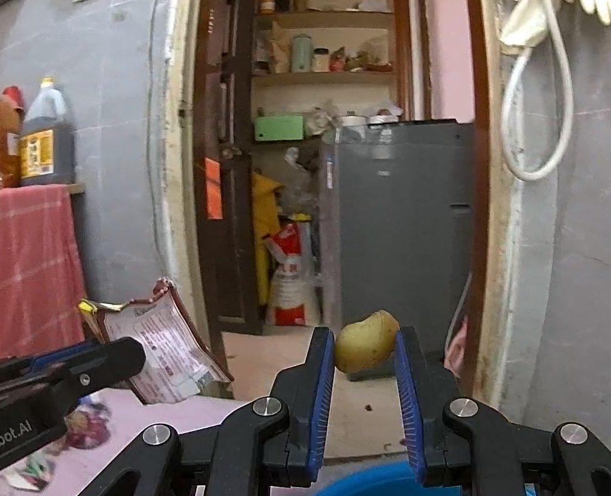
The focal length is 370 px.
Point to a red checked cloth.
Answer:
(1, 269)

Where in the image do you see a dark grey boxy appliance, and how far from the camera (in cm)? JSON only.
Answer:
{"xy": [404, 216], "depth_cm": 108.3}

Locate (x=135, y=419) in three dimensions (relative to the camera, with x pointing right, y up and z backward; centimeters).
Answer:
(-17.8, -17.1, -31.3)

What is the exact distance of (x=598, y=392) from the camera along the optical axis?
0.504 meters

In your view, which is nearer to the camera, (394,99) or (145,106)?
(145,106)

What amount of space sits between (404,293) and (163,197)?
2.571 feet

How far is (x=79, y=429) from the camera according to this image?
10.36 inches

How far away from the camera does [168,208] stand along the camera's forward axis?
28.75 inches

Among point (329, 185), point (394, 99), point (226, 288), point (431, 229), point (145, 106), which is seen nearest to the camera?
point (145, 106)

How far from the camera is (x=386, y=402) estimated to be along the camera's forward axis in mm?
1077

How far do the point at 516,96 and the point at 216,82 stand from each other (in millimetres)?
1223

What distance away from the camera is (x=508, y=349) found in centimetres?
76.5

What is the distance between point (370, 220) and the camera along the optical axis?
1083 mm

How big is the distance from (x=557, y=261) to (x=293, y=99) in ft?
5.320

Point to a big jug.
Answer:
[45,138]

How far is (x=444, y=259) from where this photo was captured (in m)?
1.115

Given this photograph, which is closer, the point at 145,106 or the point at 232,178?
the point at 145,106

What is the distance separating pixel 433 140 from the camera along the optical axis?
3.415 ft

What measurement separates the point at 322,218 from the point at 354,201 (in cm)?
39.5

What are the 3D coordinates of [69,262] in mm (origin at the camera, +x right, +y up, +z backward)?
(-493, -30, -642)
